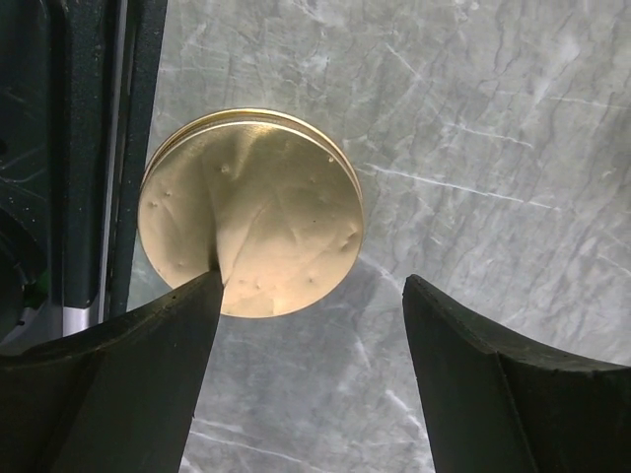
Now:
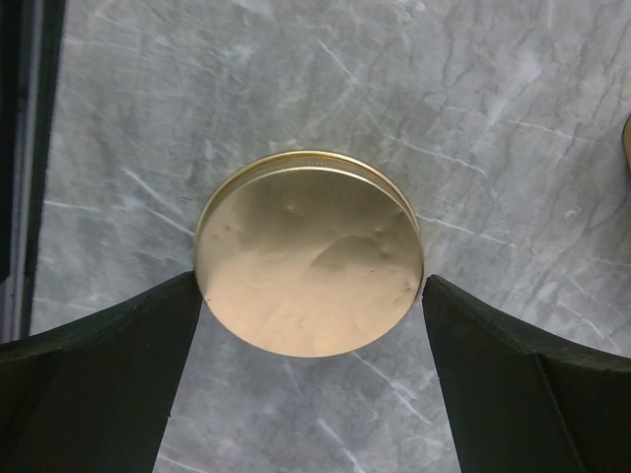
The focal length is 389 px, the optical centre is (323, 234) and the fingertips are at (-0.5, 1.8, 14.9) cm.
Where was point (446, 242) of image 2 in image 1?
[499, 212]
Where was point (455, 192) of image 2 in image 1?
[506, 167]
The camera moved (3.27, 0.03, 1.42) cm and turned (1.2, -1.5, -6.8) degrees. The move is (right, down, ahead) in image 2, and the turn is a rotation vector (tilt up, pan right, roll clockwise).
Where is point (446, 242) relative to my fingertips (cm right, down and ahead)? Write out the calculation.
Match in image 1: (499, 212)
Lens distortion: small
With the camera's turn undone = (499, 212) rotated by (-1.2, 1.5, 6.8) degrees = (512, 242)
Disparity in x = 512 - 446 = 66 px
Pixels from centre = 512 - 323 = 189 px
Depth = (focal length · move right - pixels from centre · move ahead) / disparity = (389 · 3.27 - 189 · 1.42) / 66 = (1272.03 - 268.38) / 66 = 1003.65 / 66 = 15.2 cm
Right of the camera = (x - centre x) · depth / focal length = (446 - 323) · 15.2 / 389 = 4.8 cm
Down from the camera = (y - centre y) · depth / focal length = (242 - 234) · 15.2 / 389 = 0.3 cm
From the fingertips = (right, down, depth) - fingertips = (4.8, 0.3, 15.2) - (-0.5, 1.8, 14.9) = (5.3, -1.5, 0.3) cm
Would the fingertips close on that exact spot? no
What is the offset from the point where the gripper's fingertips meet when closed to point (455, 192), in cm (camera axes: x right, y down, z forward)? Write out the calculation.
Match in image 1: (506, 167)
Lens distortion: small
With the camera's turn undone = (506, 167) rotated by (-1.2, 1.5, 6.8) degrees = (524, 197)
Disparity in x = 524 - 455 = 69 px
Pixels from centre = 524 - 323 = 201 px
Depth = (focal length · move right - pixels from centre · move ahead) / disparity = (389 · 3.27 - 201 · 1.42) / 69 = (1272.03 - 285.42) / 69 = 986.61 / 69 = 14.3 cm
Right of the camera = (x - centre x) · depth / focal length = (455 - 323) · 14.3 / 389 = 4.9 cm
Down from the camera = (y - centre y) · depth / focal length = (192 - 234) · 14.3 / 389 = -1.5 cm
From the fingertips = (right, down, depth) - fingertips = (4.9, -1.5, 14.3) - (-0.5, 1.8, 14.9) = (5.4, -3.3, -0.6) cm
Would the fingertips close on that exact spot? no
